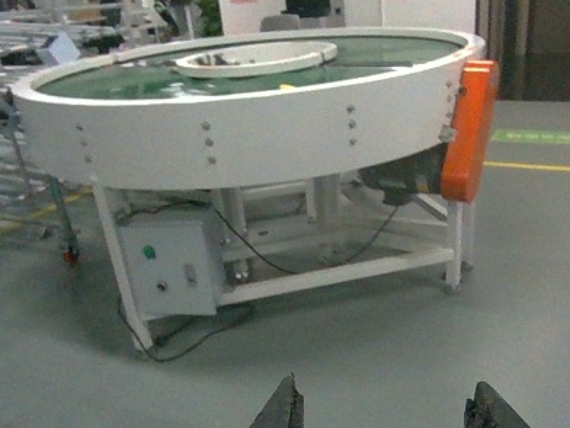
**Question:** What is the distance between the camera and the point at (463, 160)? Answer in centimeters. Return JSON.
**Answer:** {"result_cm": 177.2}

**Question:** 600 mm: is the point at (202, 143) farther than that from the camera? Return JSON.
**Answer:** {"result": true}

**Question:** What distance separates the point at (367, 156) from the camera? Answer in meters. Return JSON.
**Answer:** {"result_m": 1.628}

